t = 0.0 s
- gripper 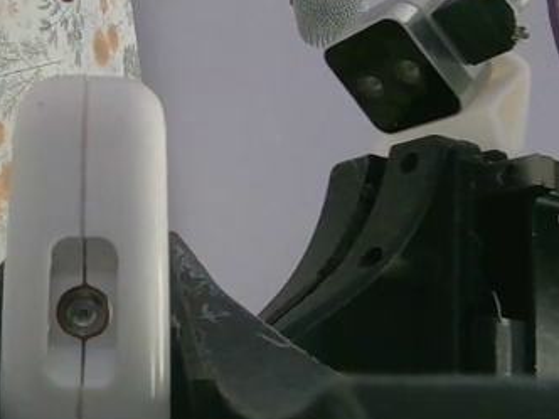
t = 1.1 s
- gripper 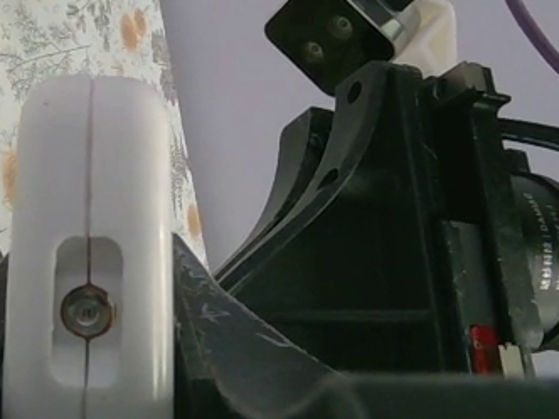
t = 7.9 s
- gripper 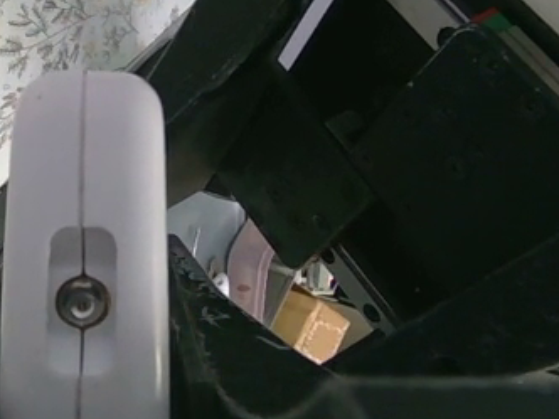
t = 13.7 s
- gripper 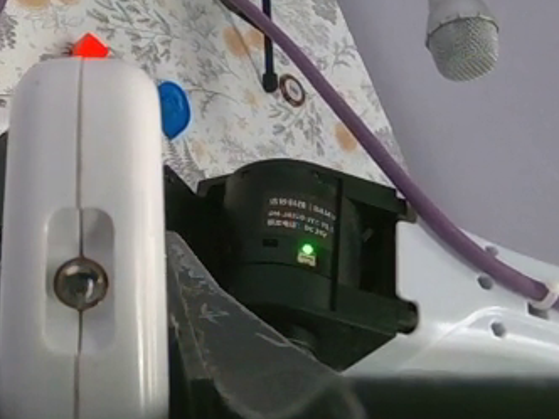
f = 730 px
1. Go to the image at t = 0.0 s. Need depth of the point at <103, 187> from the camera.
About 79 millimeters.
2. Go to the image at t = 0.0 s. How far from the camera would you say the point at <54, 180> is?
Close to 77 millimeters.
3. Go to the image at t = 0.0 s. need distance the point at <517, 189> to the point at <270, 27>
Best guess: 647 millimeters.
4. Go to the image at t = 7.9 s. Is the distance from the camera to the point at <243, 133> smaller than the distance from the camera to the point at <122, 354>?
no
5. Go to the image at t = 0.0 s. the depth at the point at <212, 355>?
The depth is 84 millimeters.
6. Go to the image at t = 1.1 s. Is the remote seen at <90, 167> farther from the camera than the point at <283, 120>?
no
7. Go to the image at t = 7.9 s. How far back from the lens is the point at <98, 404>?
Its depth is about 74 millimeters.
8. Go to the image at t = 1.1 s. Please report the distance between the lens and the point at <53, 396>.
Estimated at 71 millimeters.
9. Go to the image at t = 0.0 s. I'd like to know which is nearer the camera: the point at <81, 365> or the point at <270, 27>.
The point at <81, 365> is nearer the lens.
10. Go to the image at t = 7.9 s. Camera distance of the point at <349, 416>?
Depth: 41 millimeters.
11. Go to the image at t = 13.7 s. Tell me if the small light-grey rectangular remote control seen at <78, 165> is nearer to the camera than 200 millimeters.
yes
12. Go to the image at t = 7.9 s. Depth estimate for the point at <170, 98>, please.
It's about 166 millimeters away.
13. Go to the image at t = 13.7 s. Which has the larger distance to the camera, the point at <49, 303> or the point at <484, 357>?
The point at <484, 357> is further.
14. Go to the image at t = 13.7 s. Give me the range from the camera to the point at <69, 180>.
Roughly 80 millimeters from the viewpoint.
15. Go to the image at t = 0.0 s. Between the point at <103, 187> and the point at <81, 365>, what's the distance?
Approximately 19 millimeters.
